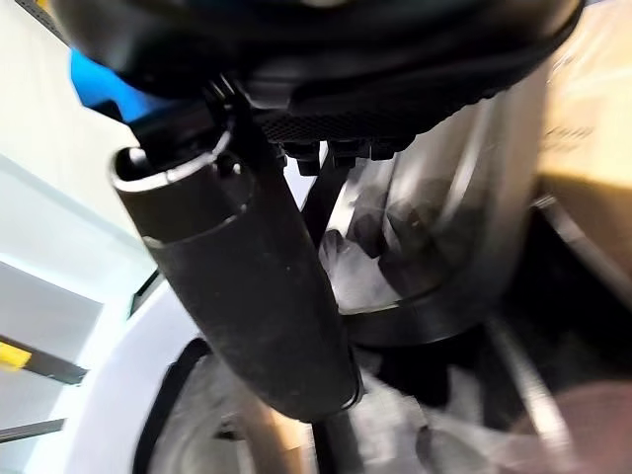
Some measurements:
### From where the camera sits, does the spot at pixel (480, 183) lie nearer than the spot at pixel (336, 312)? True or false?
False.

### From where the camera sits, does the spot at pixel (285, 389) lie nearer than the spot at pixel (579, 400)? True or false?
True.

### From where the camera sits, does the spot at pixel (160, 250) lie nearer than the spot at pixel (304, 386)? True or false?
True.

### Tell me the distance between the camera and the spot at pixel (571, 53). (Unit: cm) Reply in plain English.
The camera's distance to the spot at pixel (571, 53) comes out to 17.7 cm.

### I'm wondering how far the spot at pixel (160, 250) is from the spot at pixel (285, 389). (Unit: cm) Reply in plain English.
Between the spot at pixel (285, 389) and the spot at pixel (160, 250), the distance is 5.1 cm.

